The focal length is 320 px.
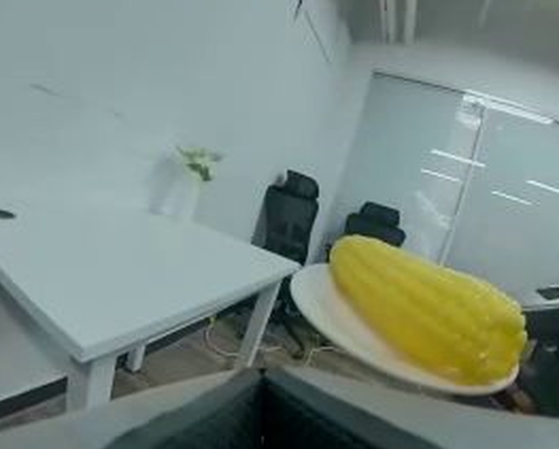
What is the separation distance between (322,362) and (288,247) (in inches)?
33.47

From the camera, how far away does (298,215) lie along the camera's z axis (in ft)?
8.125

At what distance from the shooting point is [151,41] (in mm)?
953

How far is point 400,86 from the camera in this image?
113.89 inches

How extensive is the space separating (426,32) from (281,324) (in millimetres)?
3046

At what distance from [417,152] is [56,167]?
287.1cm

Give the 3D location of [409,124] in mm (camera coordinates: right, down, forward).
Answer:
(1236, -937, 2881)

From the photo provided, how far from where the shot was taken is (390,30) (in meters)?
2.691

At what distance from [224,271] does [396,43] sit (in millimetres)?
3089

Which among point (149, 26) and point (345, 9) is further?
point (345, 9)

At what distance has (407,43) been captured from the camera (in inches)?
111.38

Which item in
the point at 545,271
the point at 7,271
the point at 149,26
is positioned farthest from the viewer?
the point at 545,271

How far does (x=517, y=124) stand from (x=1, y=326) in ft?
12.313

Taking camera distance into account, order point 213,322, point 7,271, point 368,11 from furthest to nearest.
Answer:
point 368,11, point 213,322, point 7,271

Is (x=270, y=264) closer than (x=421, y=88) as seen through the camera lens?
Yes

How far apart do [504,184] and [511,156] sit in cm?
26.3

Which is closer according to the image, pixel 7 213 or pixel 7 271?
pixel 7 271

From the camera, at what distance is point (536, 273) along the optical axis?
253.7cm

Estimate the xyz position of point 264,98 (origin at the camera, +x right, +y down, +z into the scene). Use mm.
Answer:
(-81, -731, 1790)

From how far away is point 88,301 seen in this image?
1.401ft

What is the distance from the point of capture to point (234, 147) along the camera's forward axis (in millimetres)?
1688

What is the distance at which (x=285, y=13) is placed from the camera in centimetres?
167.6

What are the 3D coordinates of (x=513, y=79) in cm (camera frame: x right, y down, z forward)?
(222.5, -133.5, 254.0)
